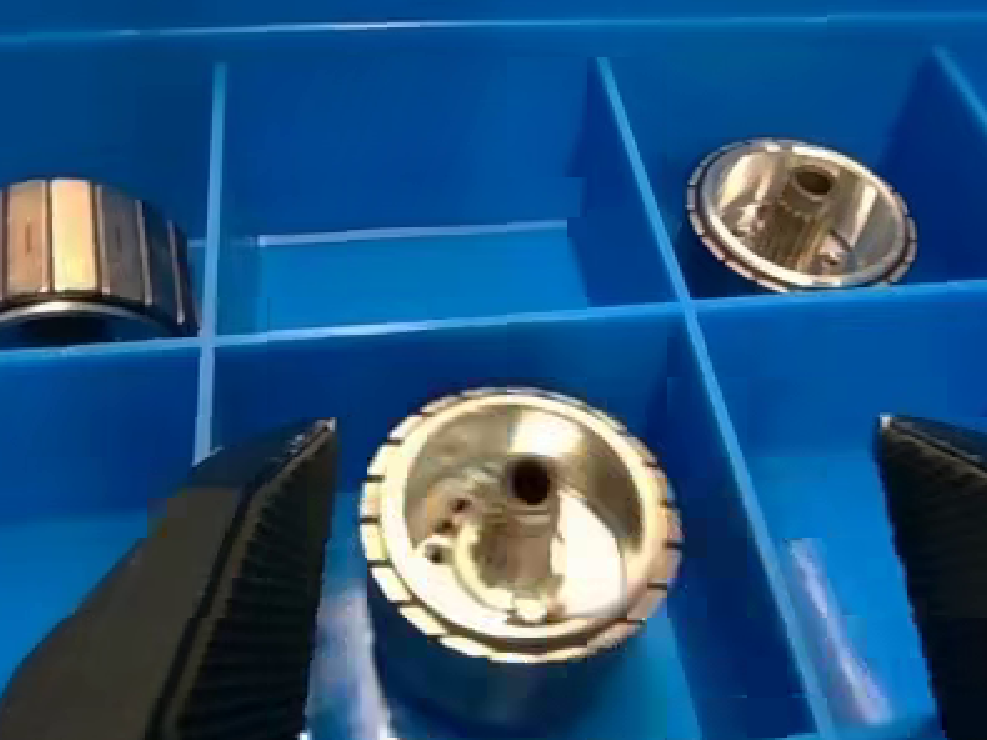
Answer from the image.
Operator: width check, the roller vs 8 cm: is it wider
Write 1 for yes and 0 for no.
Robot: 0
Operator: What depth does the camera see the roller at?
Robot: About 11.3 cm
